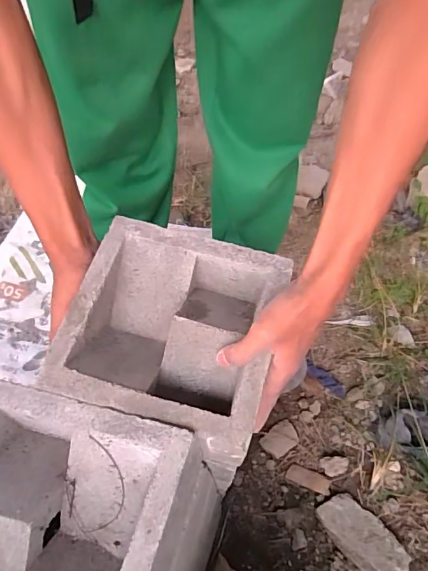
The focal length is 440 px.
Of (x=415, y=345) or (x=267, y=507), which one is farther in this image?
(x=415, y=345)

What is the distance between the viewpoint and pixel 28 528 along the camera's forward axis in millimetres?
323

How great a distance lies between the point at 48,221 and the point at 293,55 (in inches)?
13.23

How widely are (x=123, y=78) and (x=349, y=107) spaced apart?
0.319 metres

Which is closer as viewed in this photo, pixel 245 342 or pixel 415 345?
pixel 245 342

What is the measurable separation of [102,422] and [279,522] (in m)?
0.514

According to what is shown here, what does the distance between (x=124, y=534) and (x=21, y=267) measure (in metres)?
0.839

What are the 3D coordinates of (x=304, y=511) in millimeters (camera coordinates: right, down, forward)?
(160, 397, 732)

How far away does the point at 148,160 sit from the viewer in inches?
26.42

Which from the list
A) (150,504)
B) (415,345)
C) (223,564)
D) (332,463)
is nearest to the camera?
(150,504)

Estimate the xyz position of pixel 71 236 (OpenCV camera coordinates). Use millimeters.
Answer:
(-141, -47, 444)

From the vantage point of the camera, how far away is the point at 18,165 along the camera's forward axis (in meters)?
0.394

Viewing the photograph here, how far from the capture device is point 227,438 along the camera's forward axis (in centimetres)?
36.2

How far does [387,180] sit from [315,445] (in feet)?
1.987

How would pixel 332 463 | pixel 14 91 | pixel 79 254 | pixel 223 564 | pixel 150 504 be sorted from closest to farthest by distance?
pixel 150 504 → pixel 14 91 → pixel 79 254 → pixel 223 564 → pixel 332 463

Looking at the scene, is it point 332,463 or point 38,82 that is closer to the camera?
point 38,82

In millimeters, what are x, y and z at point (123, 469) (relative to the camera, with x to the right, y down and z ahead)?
(-75, 153, 352)

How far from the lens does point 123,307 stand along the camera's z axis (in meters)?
0.474

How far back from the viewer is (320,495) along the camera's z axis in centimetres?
74.6

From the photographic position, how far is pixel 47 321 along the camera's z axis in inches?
38.78

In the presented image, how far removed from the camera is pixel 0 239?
1118 mm

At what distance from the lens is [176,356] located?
42.1 cm

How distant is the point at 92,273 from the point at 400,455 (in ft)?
2.138
